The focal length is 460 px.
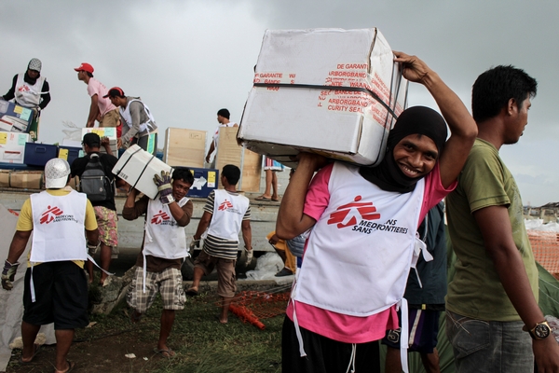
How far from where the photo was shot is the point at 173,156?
955cm

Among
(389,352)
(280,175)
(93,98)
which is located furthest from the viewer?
(280,175)

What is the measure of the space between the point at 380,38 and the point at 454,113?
450 millimetres

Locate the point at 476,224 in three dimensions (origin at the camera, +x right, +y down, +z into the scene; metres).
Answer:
(0.95, 0.18, 2.19)

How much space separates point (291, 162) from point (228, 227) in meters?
3.69

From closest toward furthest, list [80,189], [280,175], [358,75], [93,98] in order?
[358,75] < [80,189] < [93,98] < [280,175]

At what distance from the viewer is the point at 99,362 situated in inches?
176

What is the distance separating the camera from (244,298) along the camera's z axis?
20.7 feet

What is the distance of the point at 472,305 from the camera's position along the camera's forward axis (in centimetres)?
218

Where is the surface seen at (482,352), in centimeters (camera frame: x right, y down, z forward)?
(94, 78, 213)

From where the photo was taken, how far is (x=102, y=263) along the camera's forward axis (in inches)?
249

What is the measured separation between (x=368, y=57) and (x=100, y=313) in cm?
499

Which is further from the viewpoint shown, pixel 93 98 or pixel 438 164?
pixel 93 98

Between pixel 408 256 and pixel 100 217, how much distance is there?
5184 millimetres

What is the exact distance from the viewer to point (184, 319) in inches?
226

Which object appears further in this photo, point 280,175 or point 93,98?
point 280,175

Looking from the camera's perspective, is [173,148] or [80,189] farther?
[173,148]

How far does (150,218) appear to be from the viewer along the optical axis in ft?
16.2

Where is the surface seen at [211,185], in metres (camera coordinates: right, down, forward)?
(-1.32, -0.03, 8.80)

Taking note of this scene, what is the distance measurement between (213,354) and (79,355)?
1.34 meters

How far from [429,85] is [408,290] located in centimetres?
185

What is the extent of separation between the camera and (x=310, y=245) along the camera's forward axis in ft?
6.63

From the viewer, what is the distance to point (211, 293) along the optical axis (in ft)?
22.3
